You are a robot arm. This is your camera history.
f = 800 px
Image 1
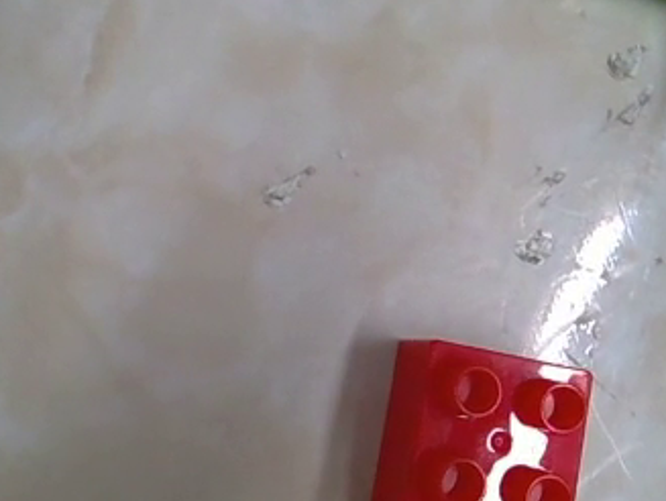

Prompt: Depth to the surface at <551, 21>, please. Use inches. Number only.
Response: 7.1

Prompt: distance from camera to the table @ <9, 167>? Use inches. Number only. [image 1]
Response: 5.9

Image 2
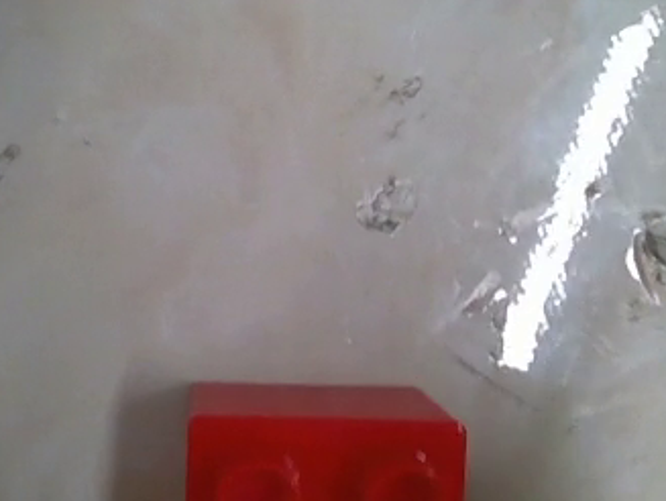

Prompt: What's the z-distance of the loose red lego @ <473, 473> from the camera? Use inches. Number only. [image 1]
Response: 5.8

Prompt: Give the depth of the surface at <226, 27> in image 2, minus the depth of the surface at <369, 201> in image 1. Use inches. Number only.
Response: -2.4

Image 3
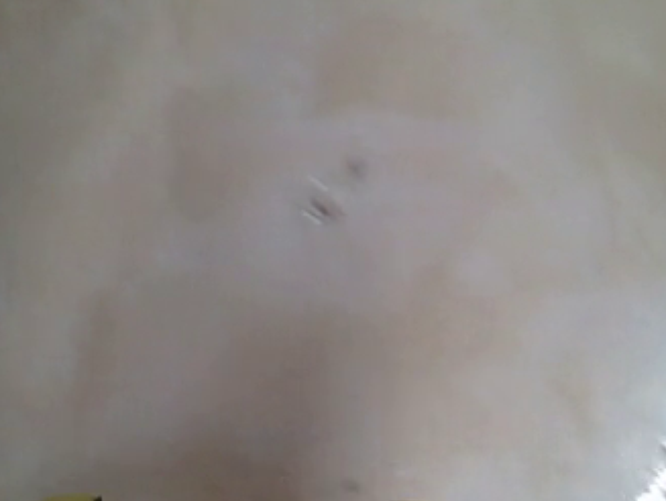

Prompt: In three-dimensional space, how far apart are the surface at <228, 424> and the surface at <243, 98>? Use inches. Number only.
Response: 2.1

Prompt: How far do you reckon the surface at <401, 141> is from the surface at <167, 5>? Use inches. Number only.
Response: 1.8

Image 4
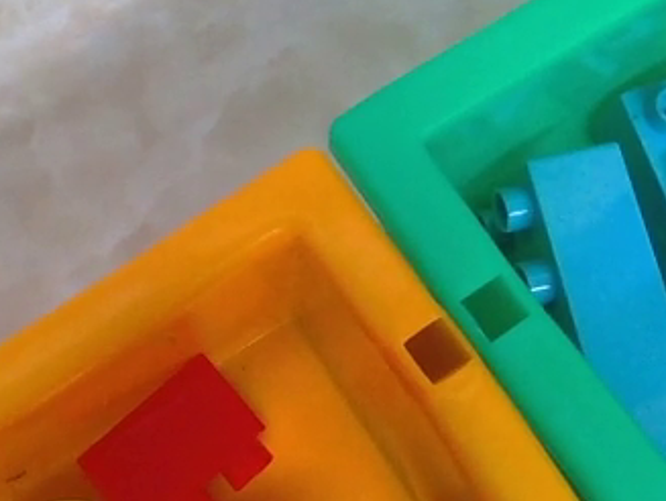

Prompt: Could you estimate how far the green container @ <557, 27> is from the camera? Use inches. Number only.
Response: 4.8

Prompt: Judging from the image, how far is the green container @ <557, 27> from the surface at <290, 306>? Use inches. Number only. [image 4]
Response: 3.1

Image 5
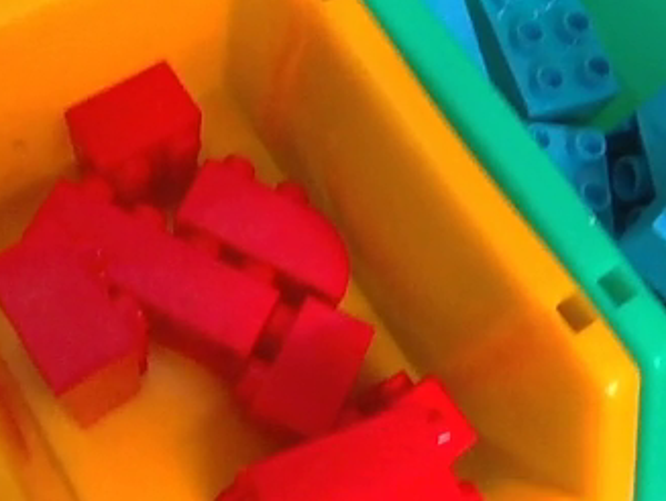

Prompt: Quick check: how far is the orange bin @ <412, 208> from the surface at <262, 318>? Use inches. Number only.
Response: 1.8

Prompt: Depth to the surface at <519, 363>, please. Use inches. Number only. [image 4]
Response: 4.3

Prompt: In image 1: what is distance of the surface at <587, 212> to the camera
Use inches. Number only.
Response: 7.0

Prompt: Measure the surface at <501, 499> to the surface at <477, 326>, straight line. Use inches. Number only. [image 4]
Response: 0.9

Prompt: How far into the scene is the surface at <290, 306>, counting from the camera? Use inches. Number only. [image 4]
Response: 6.7

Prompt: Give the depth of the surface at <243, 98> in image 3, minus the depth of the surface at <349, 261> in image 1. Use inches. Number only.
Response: -1.3

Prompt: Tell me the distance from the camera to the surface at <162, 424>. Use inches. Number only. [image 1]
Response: 6.0

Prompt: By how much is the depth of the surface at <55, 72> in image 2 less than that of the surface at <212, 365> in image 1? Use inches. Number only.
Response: 2.2

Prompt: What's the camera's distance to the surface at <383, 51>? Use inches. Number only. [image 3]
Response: 5.2

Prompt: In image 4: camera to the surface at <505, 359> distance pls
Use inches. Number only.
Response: 4.4

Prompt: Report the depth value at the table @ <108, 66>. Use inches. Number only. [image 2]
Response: 4.0

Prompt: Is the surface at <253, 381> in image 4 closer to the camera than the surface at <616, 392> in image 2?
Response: no

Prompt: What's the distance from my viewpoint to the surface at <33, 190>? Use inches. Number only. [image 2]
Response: 4.0

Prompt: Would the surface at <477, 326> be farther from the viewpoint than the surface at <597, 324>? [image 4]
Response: no

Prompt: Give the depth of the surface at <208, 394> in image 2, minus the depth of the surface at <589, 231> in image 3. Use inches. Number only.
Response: -1.3

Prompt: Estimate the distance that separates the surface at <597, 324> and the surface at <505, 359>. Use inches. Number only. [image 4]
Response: 2.1

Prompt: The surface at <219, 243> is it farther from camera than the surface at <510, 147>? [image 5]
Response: yes

